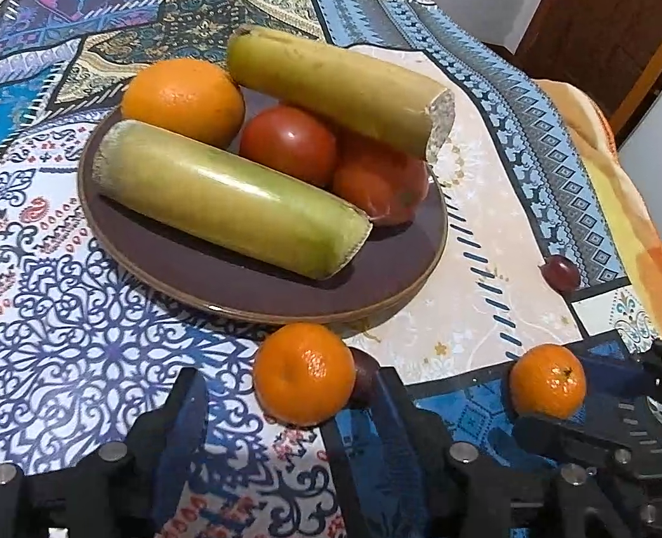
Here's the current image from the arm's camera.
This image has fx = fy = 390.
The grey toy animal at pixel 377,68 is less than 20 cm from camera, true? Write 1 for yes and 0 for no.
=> Grey toy animal not visible
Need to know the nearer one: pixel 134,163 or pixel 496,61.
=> pixel 134,163
